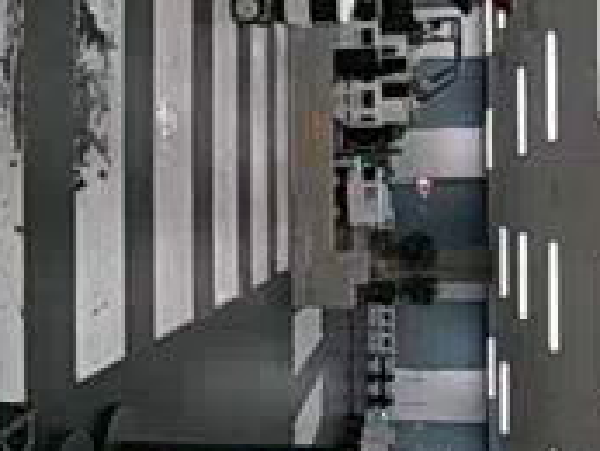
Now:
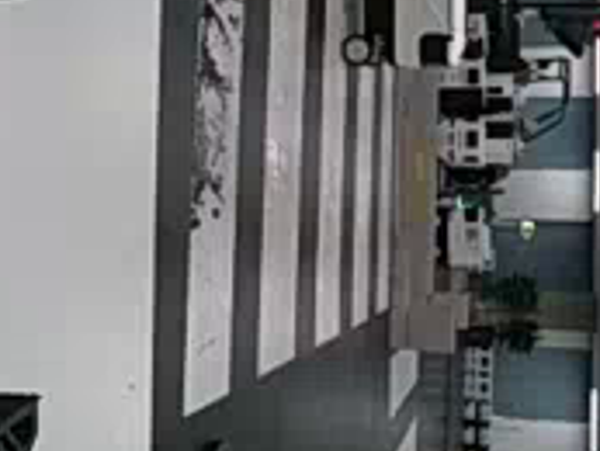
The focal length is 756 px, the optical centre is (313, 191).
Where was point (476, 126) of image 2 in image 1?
[372, 86]
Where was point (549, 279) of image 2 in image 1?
[446, 234]
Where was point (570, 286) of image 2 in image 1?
[466, 240]
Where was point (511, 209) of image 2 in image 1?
[409, 169]
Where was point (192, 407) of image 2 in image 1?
[85, 372]
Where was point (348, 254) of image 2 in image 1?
[246, 215]
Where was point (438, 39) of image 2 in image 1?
out of view
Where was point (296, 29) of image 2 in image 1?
out of view
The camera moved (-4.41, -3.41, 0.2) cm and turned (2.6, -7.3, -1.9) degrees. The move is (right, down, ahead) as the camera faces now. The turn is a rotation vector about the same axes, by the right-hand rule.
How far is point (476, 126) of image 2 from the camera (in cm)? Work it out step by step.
Same point in image 1: (372, 86)
Lens distortion: small
Without the rotation = (372, 86) rotated by (-2.6, 7.3, 1.9) degrees = (473, 123)
Disparity in x = 473 - 476 = -3 px, too small to triangulate
Estimated depth ≈ 919.1 cm
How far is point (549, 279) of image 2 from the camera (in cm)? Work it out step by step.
Same point in image 1: (446, 234)
Lens distortion: small
Without the rotation = (446, 234) rotated by (-2.6, 7.3, 1.9) degrees = (547, 277)
Disparity in x = 547 - 549 = -2 px, too small to triangulate
Estimated depth ≈ 1336.1 cm
